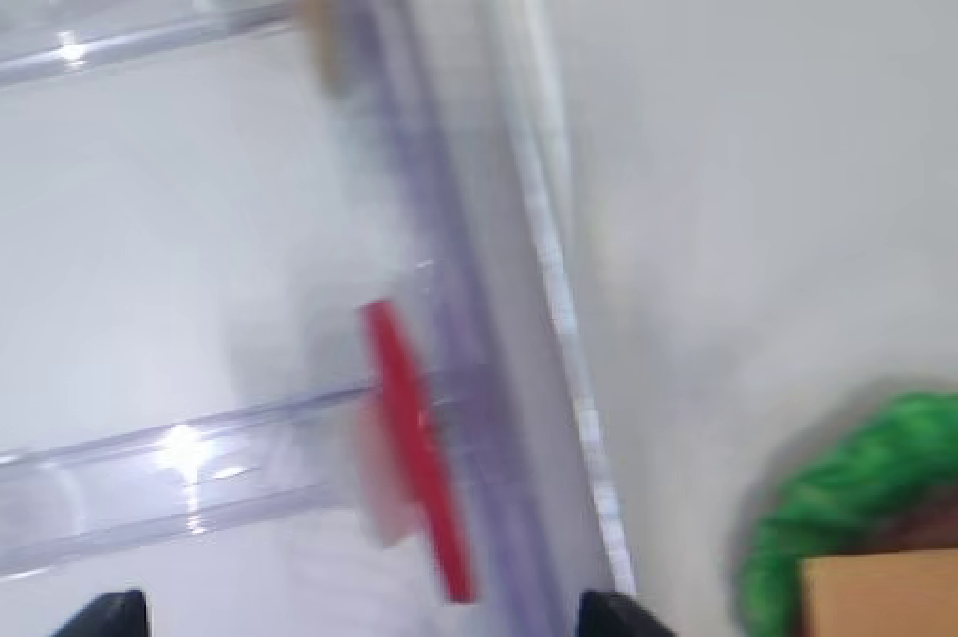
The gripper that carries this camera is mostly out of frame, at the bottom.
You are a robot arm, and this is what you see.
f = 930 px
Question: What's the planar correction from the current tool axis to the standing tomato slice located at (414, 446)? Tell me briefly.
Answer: It's 15 mm to the right and 21 mm down.

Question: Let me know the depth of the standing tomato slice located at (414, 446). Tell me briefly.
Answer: Maybe 228 mm.

